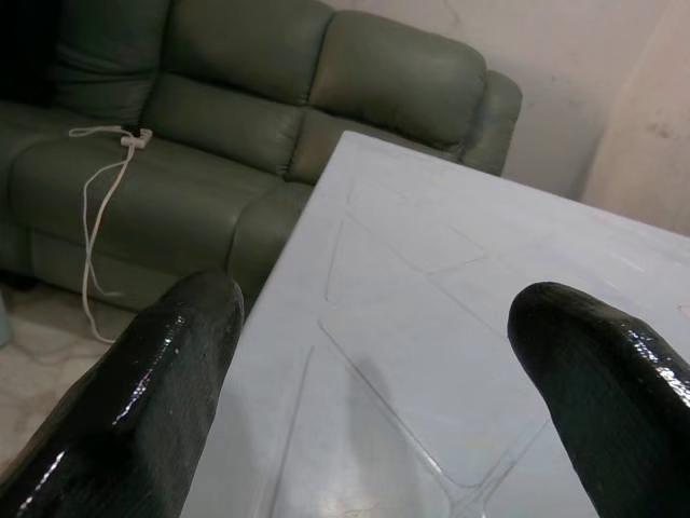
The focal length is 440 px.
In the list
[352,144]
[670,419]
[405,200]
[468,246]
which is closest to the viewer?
[670,419]

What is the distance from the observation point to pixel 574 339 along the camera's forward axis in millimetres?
79

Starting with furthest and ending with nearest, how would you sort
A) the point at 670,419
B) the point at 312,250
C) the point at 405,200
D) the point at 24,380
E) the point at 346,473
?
the point at 24,380 → the point at 405,200 → the point at 312,250 → the point at 346,473 → the point at 670,419

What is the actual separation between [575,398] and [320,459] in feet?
0.34

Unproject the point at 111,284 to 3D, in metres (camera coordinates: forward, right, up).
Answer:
(1.042, -0.575, -0.061)

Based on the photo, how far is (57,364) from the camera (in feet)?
3.19

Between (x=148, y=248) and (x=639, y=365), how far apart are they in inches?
40.29

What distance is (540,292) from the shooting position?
0.09 meters

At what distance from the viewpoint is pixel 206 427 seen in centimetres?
8.2

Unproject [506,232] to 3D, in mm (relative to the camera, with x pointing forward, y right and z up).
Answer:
(475, 165, 28)

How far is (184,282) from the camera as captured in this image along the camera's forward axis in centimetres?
9.0

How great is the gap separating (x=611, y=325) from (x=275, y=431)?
0.405 feet

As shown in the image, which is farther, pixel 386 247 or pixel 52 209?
pixel 52 209

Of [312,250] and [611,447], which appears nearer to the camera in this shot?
[611,447]

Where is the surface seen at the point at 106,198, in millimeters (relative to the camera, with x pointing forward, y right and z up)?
(924, -522, 128)

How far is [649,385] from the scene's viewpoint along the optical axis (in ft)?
0.21

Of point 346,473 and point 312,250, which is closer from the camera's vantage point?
point 346,473

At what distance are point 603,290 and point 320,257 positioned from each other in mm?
276

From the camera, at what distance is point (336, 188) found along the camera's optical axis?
44.0 centimetres

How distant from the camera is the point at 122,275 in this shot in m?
1.03

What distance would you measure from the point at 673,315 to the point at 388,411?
34.8 centimetres

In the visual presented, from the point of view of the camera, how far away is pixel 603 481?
73mm

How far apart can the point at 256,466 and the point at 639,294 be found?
1.375 ft
